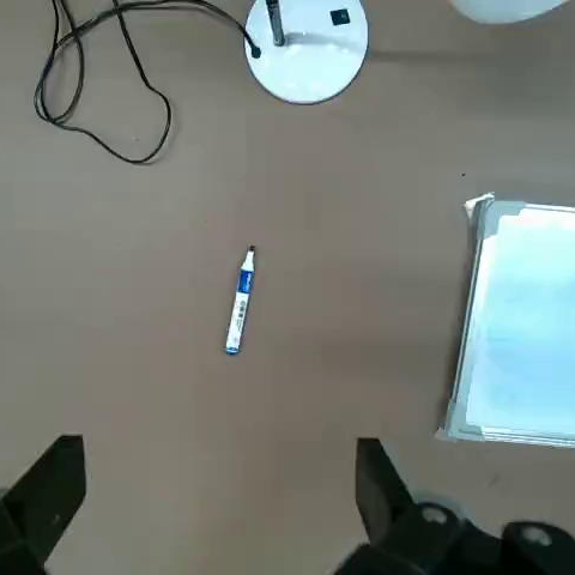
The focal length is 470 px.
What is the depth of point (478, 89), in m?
0.534
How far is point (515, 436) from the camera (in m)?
0.580
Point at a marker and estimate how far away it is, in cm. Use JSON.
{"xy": [241, 301], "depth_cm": 56.8}
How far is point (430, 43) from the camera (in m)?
0.529
